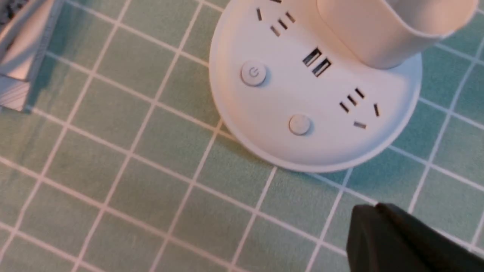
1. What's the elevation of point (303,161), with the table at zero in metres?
0.028
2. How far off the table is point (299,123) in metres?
0.032
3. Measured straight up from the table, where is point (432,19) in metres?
0.073
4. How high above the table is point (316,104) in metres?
0.030
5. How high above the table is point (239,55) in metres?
0.030
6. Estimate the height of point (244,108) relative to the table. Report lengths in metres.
0.030
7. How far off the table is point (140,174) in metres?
0.000
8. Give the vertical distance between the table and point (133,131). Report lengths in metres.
0.000
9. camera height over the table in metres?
0.234
